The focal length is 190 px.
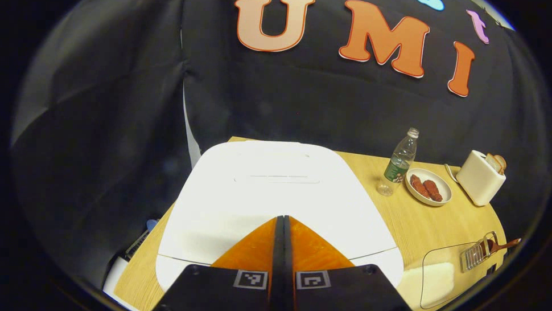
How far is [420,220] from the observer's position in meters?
0.324

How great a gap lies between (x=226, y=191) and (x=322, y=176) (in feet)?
0.433

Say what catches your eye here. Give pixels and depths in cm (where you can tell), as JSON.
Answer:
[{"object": "white rice cooker", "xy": [271, 183], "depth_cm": 23.8}, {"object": "spoon", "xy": [497, 247]}]

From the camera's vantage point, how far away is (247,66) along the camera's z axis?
649 millimetres

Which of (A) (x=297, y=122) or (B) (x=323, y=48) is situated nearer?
(B) (x=323, y=48)

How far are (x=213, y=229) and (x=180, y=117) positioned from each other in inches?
31.66

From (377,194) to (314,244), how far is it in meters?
0.411

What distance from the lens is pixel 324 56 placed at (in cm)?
55.3

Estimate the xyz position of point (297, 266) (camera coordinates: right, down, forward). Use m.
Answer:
(0.011, 0.069, 0.081)

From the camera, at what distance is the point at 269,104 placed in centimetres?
72.1

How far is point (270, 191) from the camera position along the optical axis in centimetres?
22.4

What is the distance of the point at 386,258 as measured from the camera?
0.116 m

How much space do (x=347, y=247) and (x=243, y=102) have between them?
73.7cm

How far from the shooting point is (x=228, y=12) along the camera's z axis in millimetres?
515

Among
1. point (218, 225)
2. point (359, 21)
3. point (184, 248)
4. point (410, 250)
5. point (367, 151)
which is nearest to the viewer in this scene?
point (184, 248)

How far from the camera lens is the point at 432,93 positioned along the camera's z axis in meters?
0.493

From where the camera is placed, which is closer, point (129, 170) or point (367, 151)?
point (129, 170)

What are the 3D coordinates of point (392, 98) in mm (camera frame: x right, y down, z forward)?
(453, -243, 567)
